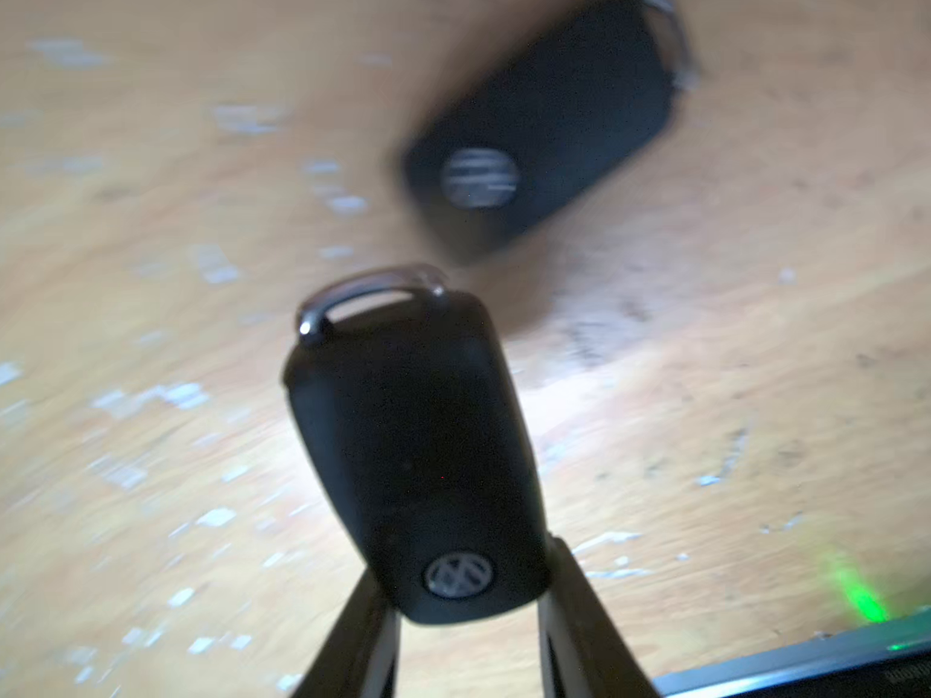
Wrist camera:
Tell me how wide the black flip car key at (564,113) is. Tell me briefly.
Around 3.1 cm, I'd say.
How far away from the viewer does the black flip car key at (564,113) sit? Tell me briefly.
About 8.8 cm.
